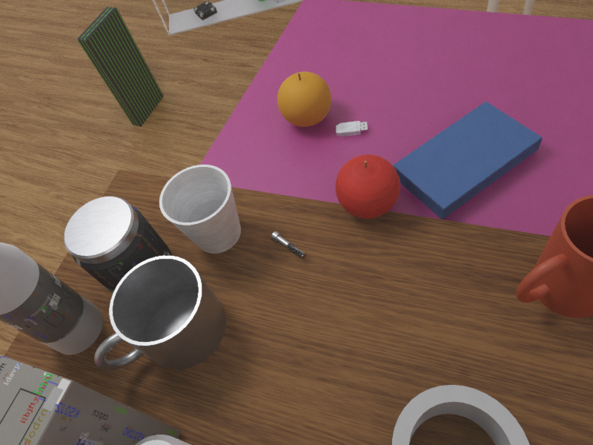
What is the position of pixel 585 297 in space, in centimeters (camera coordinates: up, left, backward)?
(-6.4, -24.8, -40.5)

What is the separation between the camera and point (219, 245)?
532mm

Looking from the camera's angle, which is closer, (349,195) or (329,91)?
(349,195)

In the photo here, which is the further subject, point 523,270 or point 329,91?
point 329,91

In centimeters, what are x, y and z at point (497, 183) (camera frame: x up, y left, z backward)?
(4.5, -23.0, -53.8)

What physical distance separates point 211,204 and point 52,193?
137.2 centimetres

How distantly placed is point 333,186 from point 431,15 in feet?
1.140

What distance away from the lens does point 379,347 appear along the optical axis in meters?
0.459

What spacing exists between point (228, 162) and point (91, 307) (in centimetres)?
24.6

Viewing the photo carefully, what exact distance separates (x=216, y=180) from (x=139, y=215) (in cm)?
9.2

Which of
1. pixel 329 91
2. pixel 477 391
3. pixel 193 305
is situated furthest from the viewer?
pixel 329 91

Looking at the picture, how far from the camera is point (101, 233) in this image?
468 mm

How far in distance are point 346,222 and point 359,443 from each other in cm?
23.2

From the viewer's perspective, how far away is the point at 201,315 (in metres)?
0.439

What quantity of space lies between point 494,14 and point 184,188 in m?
0.525

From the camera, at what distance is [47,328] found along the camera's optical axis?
45.9 centimetres

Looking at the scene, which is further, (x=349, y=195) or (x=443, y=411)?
(x=349, y=195)

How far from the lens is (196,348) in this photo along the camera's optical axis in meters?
0.456

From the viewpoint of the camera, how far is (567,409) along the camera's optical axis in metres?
0.402

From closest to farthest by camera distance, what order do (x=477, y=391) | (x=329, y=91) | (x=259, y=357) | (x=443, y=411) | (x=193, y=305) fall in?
(x=477, y=391)
(x=443, y=411)
(x=259, y=357)
(x=193, y=305)
(x=329, y=91)

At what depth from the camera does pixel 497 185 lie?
53.6cm

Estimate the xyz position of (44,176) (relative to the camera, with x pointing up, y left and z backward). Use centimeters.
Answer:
(16.9, 93.8, -174.8)

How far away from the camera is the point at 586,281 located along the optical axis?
38.5cm
